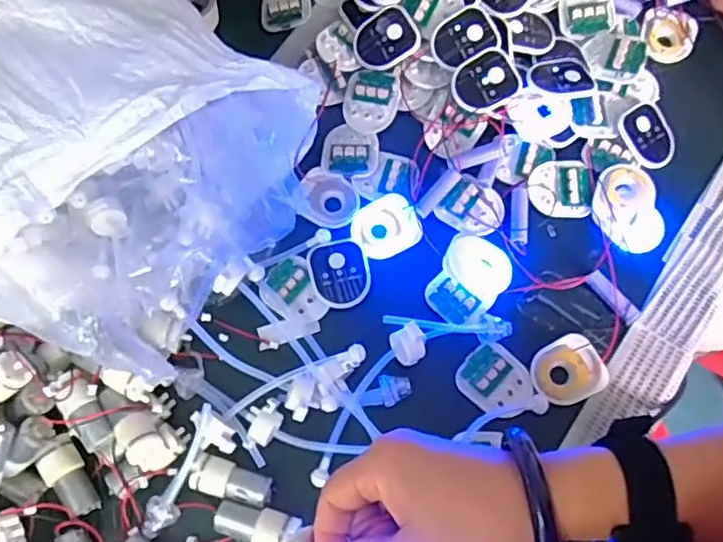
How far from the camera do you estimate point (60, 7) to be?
0.41m

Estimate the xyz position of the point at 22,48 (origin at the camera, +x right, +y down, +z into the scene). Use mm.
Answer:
(-214, -140, 400)

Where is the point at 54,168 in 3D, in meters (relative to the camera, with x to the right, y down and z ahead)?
(-0.188, -0.063, 0.389)

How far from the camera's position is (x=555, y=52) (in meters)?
0.61

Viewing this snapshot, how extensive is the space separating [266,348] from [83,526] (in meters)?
0.19

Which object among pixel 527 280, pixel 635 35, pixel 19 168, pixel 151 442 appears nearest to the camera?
pixel 19 168

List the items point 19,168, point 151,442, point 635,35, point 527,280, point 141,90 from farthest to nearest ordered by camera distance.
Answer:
point 635,35, point 527,280, point 151,442, point 141,90, point 19,168

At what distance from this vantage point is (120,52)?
422 mm

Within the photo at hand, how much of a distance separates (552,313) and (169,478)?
0.34 meters

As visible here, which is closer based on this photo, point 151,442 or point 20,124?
point 20,124

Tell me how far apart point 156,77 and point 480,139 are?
0.979 ft

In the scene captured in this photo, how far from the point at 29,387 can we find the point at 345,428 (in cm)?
23.4

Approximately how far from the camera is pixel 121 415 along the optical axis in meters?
0.47

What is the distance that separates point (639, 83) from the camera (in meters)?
0.60

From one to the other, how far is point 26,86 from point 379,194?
11.26 inches

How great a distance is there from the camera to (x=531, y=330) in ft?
1.79

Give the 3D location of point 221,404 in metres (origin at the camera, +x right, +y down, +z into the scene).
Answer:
(-0.111, 0.106, 0.509)

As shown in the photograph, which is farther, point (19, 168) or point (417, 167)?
point (417, 167)

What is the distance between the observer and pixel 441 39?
581 millimetres

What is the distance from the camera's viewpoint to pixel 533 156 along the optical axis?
577mm

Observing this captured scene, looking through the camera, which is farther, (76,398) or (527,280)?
(527,280)

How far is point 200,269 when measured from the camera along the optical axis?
500 millimetres

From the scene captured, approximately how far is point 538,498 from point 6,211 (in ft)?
1.05
